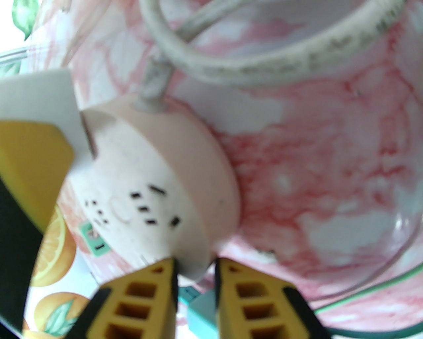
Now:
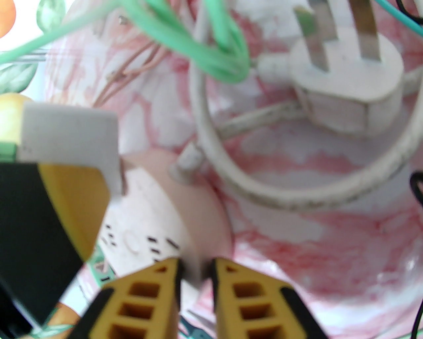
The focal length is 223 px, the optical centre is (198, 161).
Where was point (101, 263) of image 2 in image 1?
[91, 230]
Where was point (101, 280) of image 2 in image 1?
[95, 248]
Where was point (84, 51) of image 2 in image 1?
[57, 31]
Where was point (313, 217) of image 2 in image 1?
[267, 94]
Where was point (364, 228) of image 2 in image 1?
[332, 94]
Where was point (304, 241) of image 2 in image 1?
[266, 127]
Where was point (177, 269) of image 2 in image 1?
on the gripper
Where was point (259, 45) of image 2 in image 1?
out of view
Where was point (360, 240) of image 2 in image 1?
[333, 110]
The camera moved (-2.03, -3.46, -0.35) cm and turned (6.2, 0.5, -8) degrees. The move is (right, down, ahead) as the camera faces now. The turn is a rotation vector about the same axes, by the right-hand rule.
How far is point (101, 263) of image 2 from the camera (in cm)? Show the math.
Match in image 1: (91, 230)
Lens distortion: too large to triangulate
Depth ≈ 20.8 cm
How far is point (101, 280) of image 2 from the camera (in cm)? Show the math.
Match in image 1: (95, 248)
Lens distortion: too large to triangulate
Depth ≈ 20.2 cm
